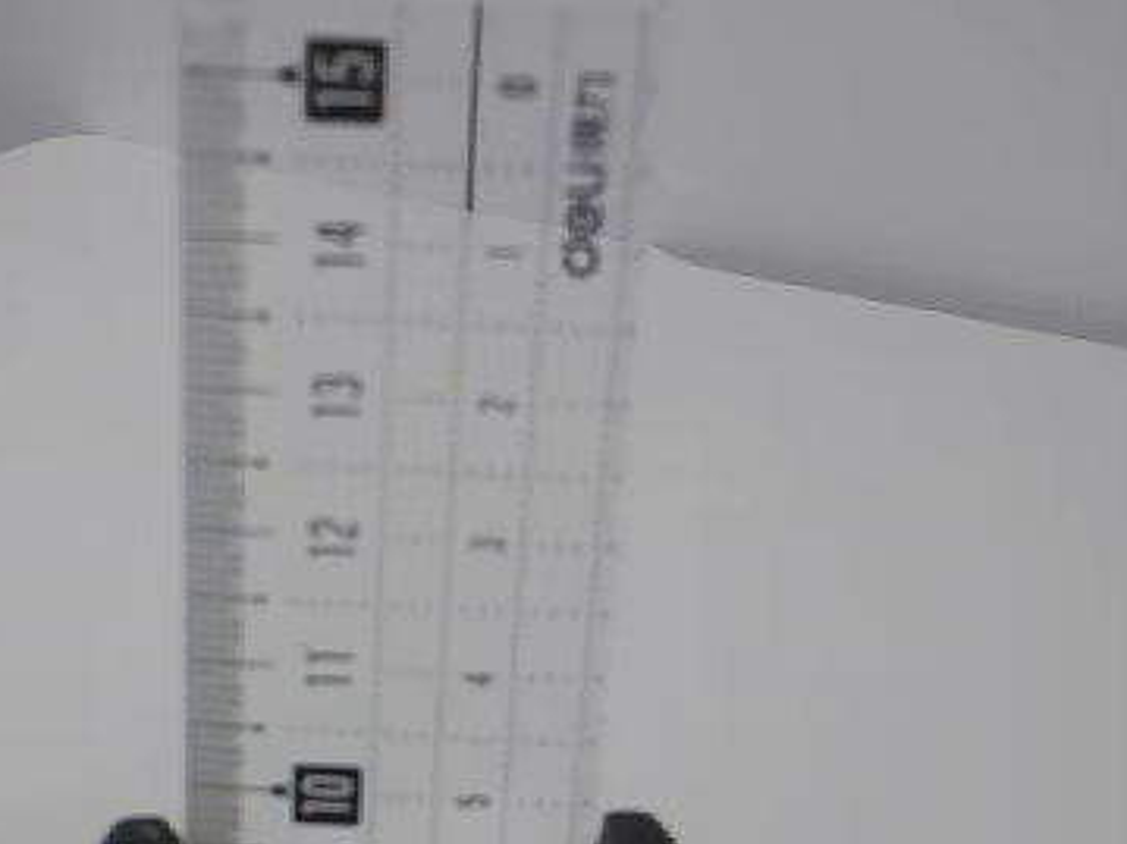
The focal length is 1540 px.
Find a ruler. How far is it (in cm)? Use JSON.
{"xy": [406, 174], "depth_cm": 9.4}
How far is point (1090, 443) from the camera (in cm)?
62.1
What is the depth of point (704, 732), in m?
0.446
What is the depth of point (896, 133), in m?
0.757
